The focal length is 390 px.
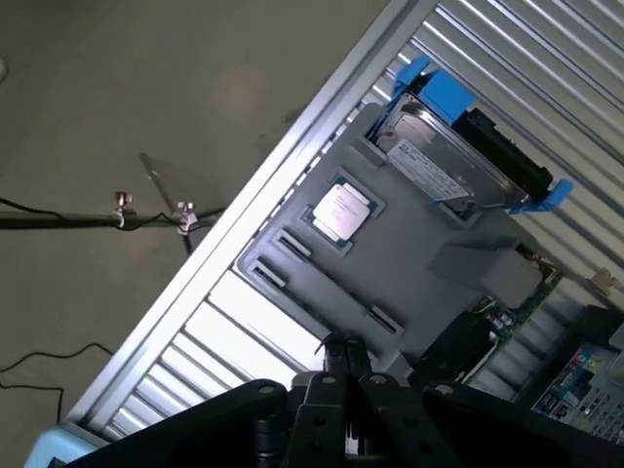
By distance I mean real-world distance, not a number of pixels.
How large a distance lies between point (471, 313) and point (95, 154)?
1247 mm

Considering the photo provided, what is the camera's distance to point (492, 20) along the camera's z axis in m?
0.375

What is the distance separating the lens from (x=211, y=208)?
1.202 m

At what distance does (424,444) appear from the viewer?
0.253ft

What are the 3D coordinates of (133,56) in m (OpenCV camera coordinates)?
(-0.566, -0.578, 1.205)

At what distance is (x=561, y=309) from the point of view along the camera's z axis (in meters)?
0.373

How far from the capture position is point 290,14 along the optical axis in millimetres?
1208

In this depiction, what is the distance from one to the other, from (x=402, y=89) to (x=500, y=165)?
0.239 feet

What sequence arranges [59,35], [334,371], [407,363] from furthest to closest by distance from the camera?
1. [59,35]
2. [407,363]
3. [334,371]

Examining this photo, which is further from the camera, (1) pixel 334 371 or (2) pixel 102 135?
(2) pixel 102 135

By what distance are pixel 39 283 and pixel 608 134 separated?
1.473 meters

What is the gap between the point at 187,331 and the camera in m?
0.379

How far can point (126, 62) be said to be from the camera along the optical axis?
1.205 meters

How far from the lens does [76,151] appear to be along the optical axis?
3.960ft

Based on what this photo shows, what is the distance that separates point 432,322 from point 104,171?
3.861 ft

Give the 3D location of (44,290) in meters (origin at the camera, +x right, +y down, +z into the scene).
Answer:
(-0.865, 0.168, 1.229)

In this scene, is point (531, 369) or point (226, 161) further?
point (226, 161)

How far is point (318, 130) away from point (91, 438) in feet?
1.178

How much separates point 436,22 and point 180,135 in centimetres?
99.7

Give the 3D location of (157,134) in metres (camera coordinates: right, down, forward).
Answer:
(-0.486, -0.329, 1.206)

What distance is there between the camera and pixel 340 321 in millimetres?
365

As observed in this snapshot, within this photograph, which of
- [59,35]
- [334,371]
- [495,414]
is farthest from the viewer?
[59,35]

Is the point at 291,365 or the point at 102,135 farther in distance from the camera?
the point at 102,135
